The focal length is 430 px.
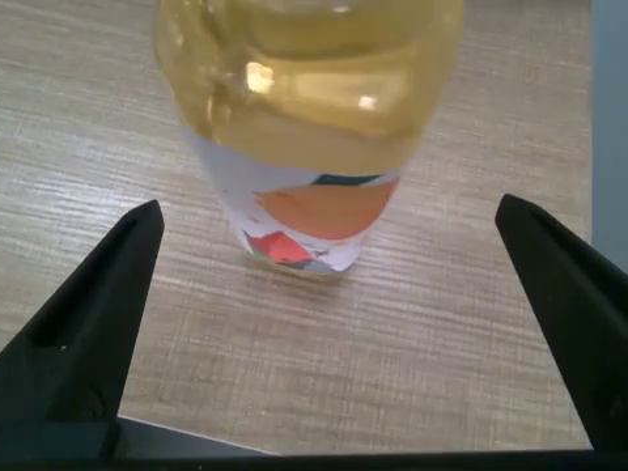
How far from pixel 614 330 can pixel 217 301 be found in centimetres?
16.7

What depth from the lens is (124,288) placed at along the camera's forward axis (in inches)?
3.63

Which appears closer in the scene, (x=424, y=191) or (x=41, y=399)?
(x=41, y=399)

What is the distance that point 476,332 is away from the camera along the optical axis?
21.2 cm

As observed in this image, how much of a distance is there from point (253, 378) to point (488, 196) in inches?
6.08

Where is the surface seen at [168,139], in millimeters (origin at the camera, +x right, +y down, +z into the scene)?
(-82, -54, 237)

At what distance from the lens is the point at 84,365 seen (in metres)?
0.07

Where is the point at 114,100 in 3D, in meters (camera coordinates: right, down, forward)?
(-0.115, -0.078, 0.241)

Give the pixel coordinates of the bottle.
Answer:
(309, 118)

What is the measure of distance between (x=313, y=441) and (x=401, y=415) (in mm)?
42

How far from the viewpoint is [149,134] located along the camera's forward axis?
237 millimetres

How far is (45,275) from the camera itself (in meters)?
0.21

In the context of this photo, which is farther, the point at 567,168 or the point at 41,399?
the point at 567,168

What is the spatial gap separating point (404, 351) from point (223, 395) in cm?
8.9

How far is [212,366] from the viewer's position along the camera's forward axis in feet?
0.66

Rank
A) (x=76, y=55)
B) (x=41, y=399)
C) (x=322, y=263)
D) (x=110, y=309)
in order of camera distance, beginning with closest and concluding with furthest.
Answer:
(x=41, y=399) < (x=110, y=309) < (x=322, y=263) < (x=76, y=55)

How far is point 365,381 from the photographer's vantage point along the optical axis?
0.20m

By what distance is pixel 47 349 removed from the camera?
0.07 metres
